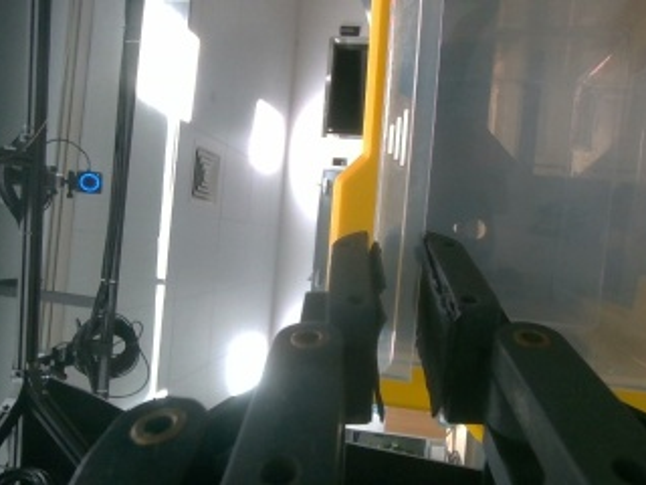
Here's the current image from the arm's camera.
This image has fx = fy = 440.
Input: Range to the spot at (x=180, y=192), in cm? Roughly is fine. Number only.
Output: 284
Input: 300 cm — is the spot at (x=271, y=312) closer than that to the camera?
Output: Nope.
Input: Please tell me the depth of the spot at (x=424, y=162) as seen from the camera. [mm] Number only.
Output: 105
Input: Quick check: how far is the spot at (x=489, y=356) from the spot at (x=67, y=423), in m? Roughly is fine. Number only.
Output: 1.47
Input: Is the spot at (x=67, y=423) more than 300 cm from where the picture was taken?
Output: Nope.
